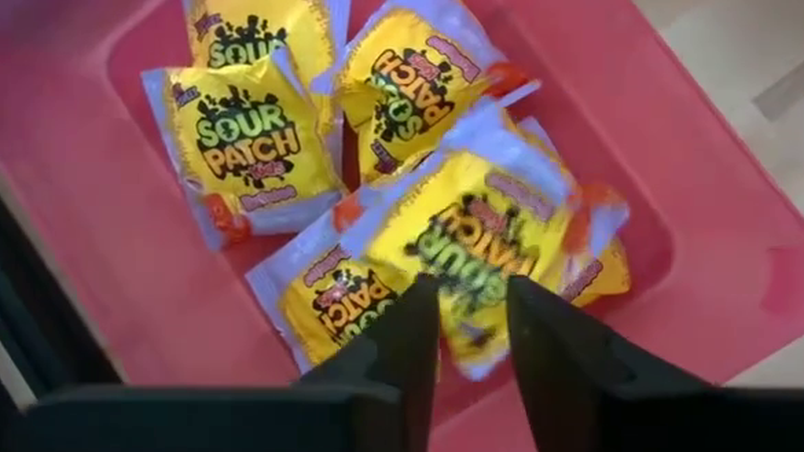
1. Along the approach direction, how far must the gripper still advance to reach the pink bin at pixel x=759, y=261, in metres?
0.064 metres.
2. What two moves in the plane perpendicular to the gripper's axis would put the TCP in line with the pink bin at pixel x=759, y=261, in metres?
0.121 metres to the right and 0.022 metres down.
